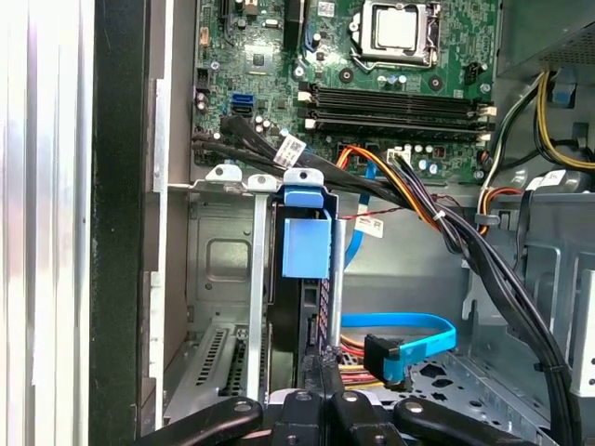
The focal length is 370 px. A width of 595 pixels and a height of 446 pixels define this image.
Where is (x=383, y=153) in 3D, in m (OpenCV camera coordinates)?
(0.067, -0.057, 0.284)

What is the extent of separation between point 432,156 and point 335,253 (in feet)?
0.574

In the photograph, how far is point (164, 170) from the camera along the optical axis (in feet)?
0.479

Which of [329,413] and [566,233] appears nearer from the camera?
[329,413]

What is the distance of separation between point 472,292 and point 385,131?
5.41 inches

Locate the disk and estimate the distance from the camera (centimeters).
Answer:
(304,251), 16.2 centimeters

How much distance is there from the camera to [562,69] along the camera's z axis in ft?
0.952

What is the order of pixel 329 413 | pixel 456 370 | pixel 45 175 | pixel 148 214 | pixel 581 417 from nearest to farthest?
pixel 329 413 < pixel 148 214 < pixel 581 417 < pixel 456 370 < pixel 45 175

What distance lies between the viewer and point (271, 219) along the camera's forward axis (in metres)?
0.166

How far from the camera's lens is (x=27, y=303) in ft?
1.014

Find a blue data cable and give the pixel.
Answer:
[429, 347]

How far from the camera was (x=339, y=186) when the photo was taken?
0.246m

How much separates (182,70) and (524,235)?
26.1 cm

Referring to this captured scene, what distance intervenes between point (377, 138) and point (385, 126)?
27 millimetres

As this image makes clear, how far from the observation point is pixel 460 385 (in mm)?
263

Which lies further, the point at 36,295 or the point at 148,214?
the point at 36,295

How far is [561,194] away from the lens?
22.3cm

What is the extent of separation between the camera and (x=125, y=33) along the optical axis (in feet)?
0.442

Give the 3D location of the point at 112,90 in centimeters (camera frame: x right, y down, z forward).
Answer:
(-6.8, -5.1, 13.6)
